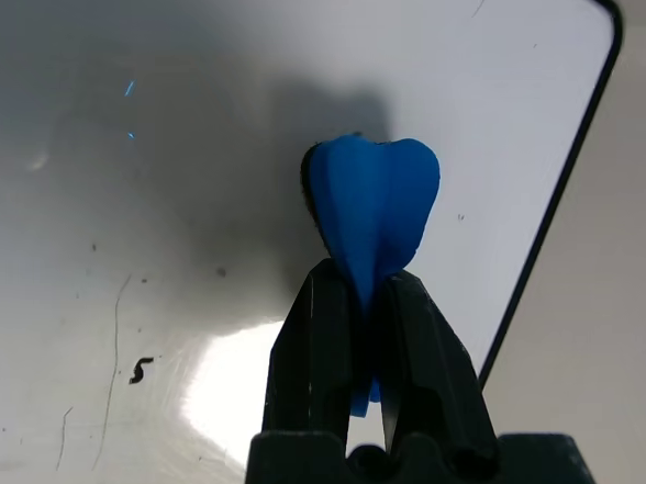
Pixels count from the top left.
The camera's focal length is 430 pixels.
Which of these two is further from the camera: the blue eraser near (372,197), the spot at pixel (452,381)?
The blue eraser near (372,197)
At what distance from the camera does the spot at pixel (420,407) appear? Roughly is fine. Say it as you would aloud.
Eight centimetres
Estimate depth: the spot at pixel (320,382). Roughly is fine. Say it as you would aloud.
Eight centimetres
